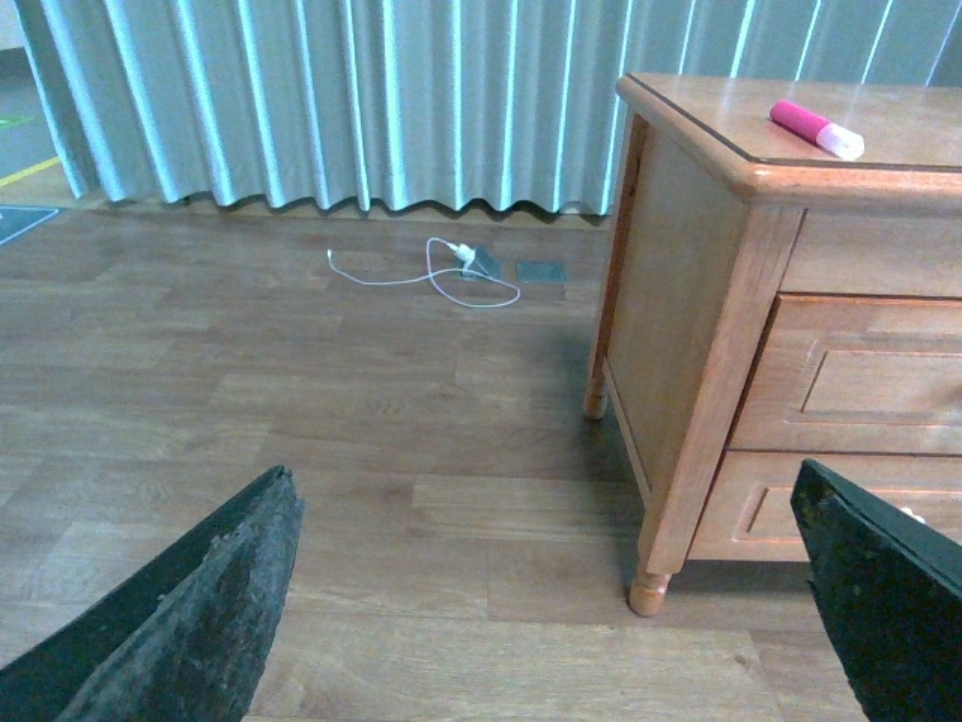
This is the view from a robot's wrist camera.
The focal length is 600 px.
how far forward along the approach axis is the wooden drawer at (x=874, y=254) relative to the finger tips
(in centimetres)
31.8 cm
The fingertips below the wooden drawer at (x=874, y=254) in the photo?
yes
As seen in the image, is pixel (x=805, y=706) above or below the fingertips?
below
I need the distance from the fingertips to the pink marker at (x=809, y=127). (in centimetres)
43.7 cm
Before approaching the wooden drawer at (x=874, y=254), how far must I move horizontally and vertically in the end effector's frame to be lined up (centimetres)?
right 26.4 cm; down 7.0 cm
